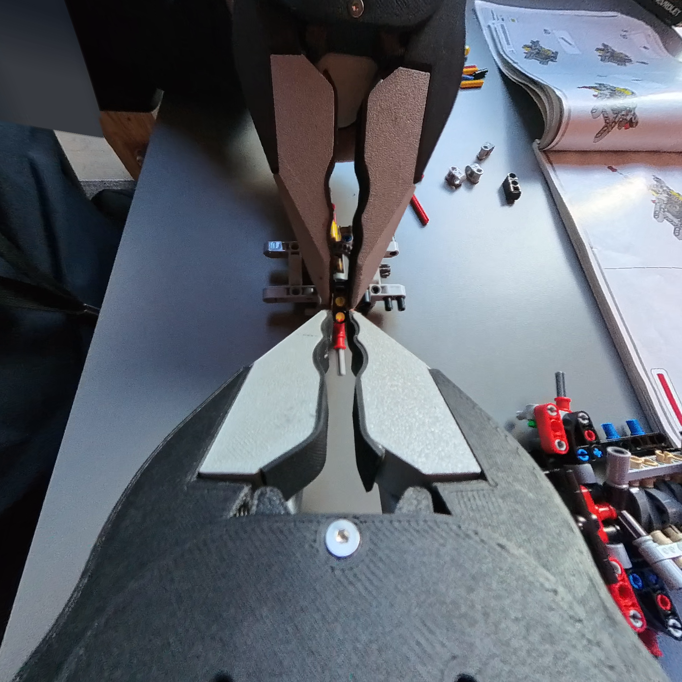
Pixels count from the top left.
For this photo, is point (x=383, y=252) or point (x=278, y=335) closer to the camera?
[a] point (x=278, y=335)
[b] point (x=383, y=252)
b
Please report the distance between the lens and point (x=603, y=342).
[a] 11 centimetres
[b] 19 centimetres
b
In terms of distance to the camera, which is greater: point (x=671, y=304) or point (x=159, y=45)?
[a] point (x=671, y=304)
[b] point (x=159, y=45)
b
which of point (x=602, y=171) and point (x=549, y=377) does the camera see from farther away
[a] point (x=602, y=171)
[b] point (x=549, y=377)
a
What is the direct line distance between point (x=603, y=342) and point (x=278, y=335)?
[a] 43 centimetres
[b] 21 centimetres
b
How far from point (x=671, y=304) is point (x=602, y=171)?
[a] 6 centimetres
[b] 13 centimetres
b
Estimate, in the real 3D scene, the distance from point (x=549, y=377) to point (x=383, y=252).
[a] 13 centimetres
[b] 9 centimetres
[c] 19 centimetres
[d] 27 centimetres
a
